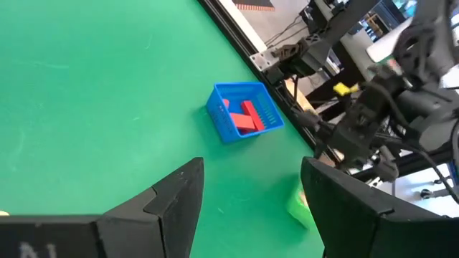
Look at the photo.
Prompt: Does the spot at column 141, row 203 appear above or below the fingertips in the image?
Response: Below.

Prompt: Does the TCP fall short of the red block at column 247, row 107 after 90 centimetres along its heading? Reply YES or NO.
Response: NO.

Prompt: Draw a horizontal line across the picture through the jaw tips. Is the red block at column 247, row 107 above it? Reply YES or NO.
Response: YES.

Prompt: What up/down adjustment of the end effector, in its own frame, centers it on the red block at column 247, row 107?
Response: Down: 6.8 centimetres.

